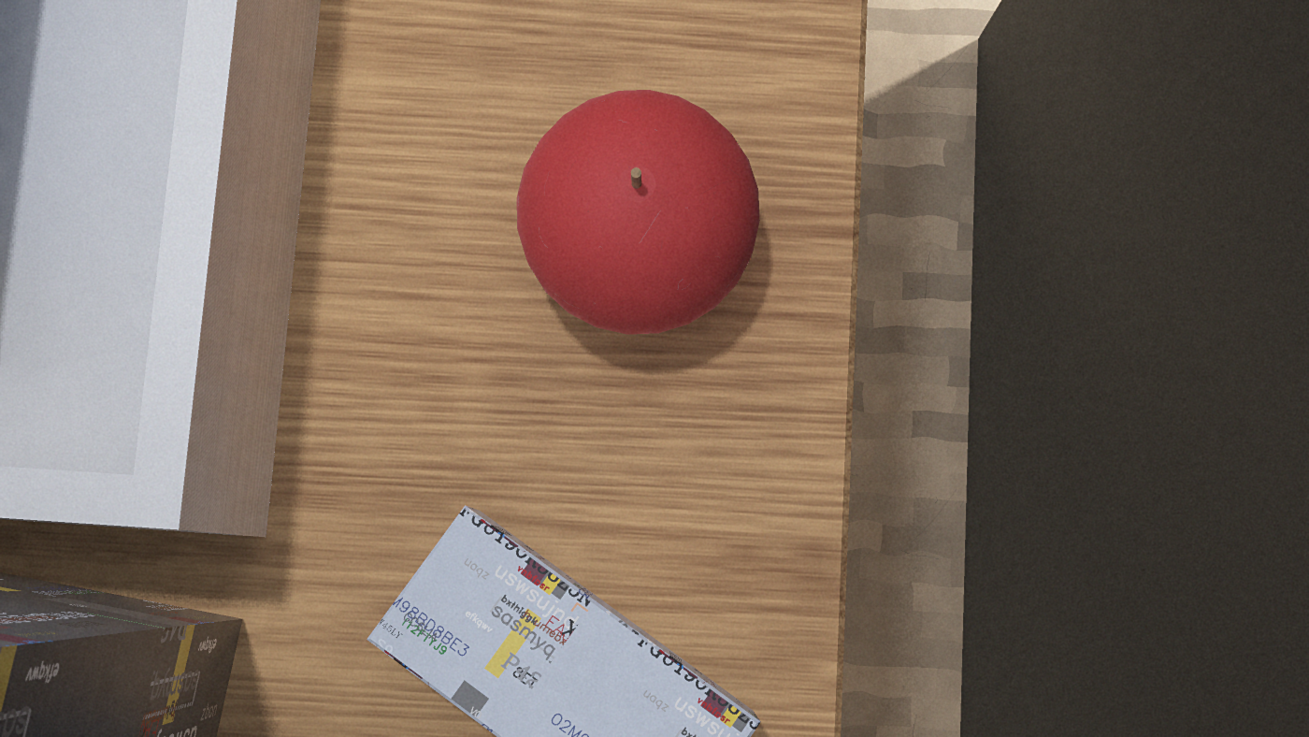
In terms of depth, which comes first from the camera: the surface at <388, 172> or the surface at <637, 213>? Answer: the surface at <637, 213>
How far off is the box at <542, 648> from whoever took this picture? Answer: 14.6 inches
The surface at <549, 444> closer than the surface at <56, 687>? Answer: no
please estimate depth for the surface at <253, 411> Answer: 15.2 inches
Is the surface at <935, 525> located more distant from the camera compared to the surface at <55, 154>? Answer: yes
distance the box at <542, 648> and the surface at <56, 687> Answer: 4.9 inches
